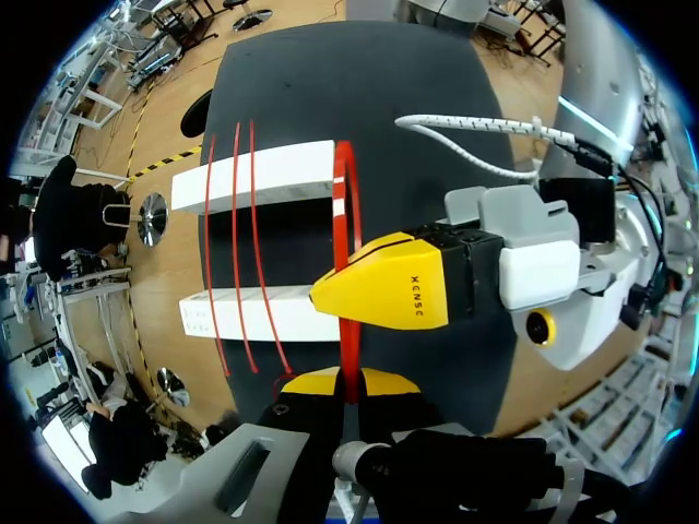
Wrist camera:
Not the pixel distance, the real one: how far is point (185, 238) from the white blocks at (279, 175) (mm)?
About 1292 millimeters
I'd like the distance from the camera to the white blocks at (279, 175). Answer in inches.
About 11.2 inches
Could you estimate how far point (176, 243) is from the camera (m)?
About 1.156 meters
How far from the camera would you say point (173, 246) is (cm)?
About 115.7 centimeters
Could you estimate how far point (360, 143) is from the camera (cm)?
About 38.5 centimeters
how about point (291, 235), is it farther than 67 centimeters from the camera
Nope
